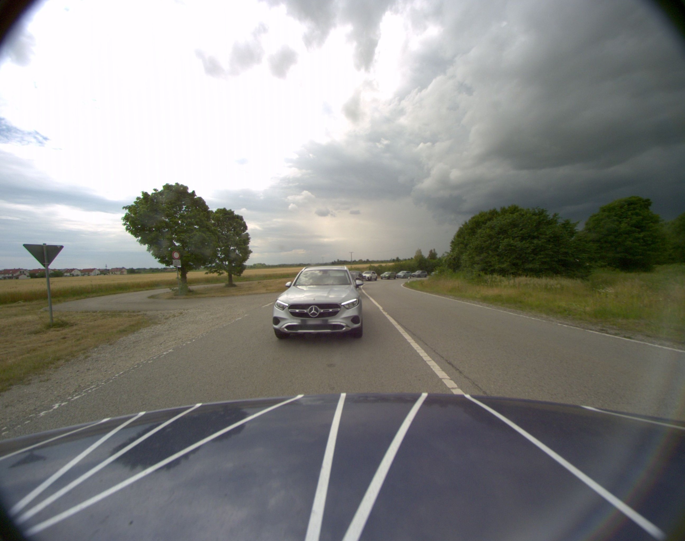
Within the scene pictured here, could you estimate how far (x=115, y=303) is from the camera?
50.5ft

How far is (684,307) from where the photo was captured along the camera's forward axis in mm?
7979

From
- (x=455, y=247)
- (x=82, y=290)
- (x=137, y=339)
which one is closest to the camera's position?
(x=137, y=339)

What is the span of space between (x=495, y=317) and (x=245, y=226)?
24864 millimetres

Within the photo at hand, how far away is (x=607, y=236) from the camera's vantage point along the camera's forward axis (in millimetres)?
35225

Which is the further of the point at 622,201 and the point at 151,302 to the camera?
the point at 622,201

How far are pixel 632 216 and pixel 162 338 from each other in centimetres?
4978

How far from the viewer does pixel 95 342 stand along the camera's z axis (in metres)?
6.25

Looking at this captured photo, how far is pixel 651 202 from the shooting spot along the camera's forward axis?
31.8 m

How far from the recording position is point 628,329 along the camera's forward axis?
20.4 feet

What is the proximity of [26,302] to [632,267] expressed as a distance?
6322cm

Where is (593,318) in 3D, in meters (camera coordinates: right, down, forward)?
(7.61, 1.38, 7.33)

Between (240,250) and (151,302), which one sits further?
(240,250)

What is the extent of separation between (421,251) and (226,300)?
65487mm

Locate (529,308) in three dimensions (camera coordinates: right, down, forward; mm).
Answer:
(7424, 1422, 9615)

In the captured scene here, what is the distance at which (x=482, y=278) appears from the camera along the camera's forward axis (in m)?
18.4

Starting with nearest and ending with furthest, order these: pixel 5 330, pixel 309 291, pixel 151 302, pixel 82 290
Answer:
pixel 309 291 → pixel 5 330 → pixel 151 302 → pixel 82 290

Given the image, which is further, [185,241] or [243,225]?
[243,225]

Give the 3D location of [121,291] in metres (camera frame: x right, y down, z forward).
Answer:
(-22.03, 1.82, 23.89)

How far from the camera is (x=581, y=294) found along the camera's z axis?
43.7 ft

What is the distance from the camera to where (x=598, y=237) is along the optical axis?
32.8 m

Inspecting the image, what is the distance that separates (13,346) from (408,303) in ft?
42.3

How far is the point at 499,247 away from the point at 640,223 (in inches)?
1057
